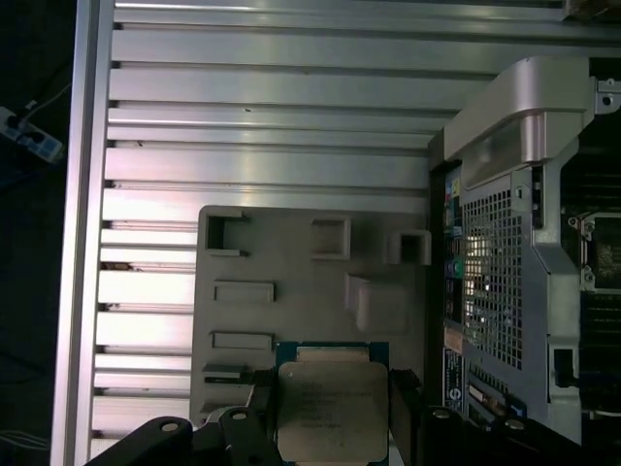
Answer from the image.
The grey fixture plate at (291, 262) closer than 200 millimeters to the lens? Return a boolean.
false

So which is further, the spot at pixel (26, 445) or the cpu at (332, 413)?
spot at pixel (26, 445)

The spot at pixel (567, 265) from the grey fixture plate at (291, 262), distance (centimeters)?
22.1

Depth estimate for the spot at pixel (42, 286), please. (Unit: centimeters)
114.9

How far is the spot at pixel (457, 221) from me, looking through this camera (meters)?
0.326

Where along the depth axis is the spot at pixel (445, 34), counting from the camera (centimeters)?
38.2

